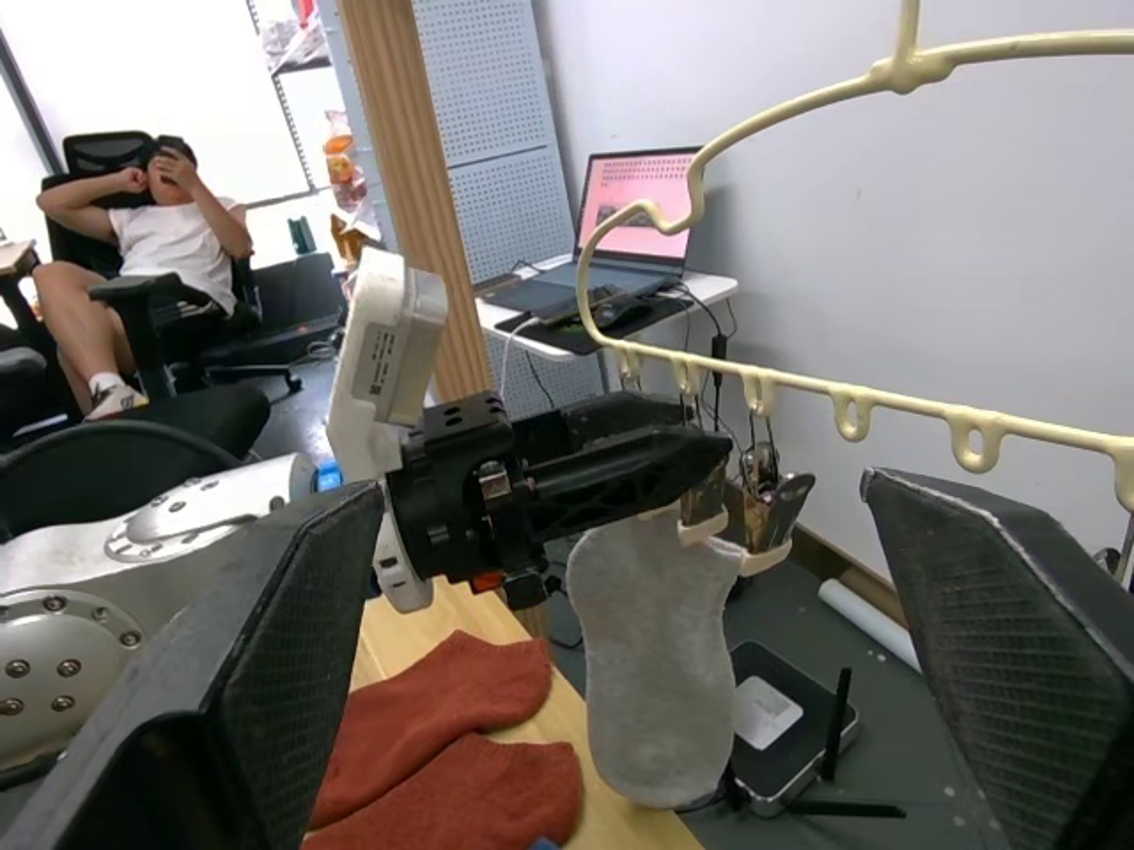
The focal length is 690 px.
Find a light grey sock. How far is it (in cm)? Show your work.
Location: (647, 597)
Opposite edges: (586, 657), (728, 661)
Size in pixels = sqrt((728 - 586)^2 + (661 - 657)^2) = 142 px
True size: about 7.2 cm
Distance = focal length * true size / size in pixels = 690 * 7.2 / 142 = 35.0 cm
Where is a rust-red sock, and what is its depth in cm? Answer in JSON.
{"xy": [473, 686], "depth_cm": 44.3}
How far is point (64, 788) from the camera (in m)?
0.053
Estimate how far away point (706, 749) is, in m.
0.362
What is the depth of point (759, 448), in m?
0.260
